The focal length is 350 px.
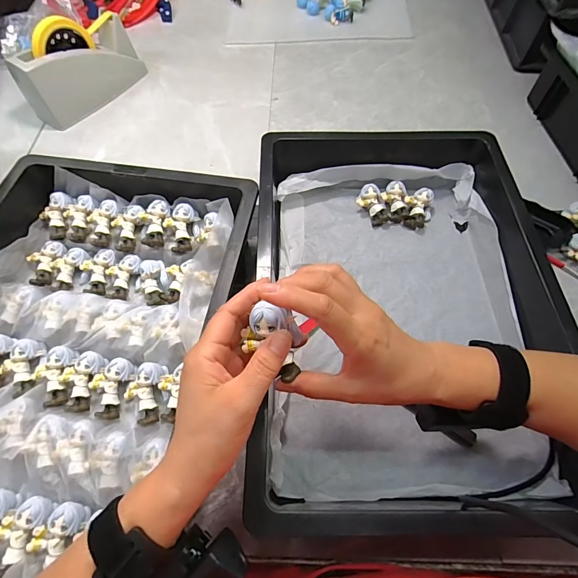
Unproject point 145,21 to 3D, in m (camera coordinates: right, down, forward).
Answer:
(-0.298, -0.554, 0.719)

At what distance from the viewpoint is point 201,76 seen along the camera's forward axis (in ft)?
2.096

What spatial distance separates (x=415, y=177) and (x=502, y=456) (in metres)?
0.360

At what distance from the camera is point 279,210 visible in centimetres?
49.8

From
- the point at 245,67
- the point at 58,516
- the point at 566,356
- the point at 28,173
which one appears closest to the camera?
the point at 566,356

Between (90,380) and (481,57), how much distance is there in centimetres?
81.9

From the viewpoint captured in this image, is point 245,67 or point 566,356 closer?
point 566,356

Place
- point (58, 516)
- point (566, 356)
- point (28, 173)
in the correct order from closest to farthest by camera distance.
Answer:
point (566, 356)
point (58, 516)
point (28, 173)

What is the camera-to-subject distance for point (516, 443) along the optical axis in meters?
0.354

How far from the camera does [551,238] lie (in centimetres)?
46.1

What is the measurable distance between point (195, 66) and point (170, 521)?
72.5 cm

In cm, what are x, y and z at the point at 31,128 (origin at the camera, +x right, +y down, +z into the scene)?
(-43.3, -27.0, 58.3)

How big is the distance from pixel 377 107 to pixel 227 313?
0.535 meters

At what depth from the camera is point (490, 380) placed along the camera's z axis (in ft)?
0.841

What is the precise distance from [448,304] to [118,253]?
0.424m

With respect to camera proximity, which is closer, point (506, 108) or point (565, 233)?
point (565, 233)

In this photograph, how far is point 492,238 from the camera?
0.429m

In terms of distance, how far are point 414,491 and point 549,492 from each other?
0.386 feet

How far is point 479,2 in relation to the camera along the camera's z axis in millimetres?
729

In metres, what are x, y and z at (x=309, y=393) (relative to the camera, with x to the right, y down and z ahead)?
(0.015, 0.078, 0.256)

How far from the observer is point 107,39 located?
23.29 inches

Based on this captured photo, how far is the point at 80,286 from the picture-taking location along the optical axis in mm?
437

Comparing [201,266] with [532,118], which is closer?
[201,266]
